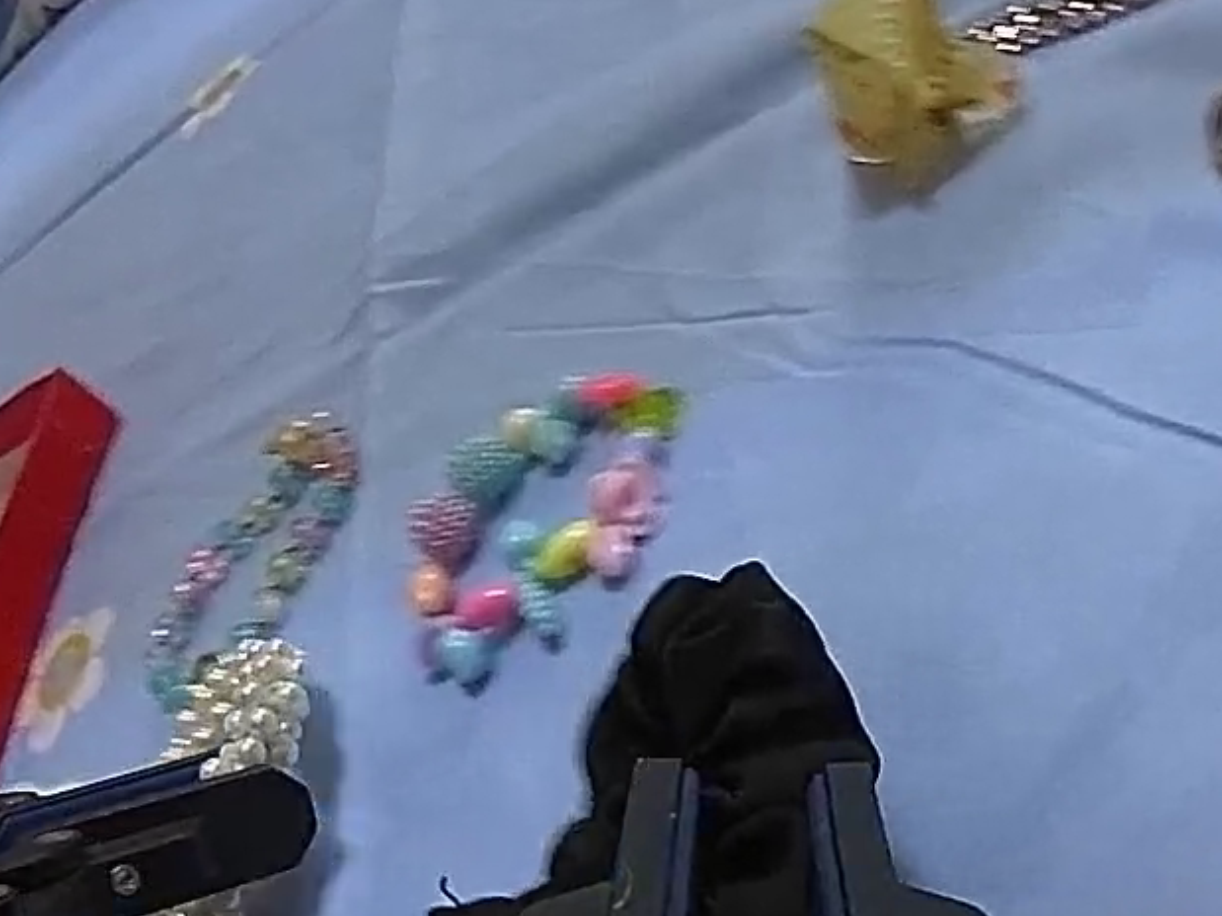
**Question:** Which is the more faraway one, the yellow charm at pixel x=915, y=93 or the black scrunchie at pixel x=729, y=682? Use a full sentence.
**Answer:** Comparing the black scrunchie at pixel x=729, y=682 and the yellow charm at pixel x=915, y=93, the more distant object is the yellow charm.

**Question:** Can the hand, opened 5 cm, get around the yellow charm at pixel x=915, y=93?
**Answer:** yes

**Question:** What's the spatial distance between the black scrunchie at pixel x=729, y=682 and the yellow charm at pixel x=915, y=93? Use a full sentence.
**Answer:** The segment joining the black scrunchie at pixel x=729, y=682 and the yellow charm at pixel x=915, y=93 has a length of 129 mm.

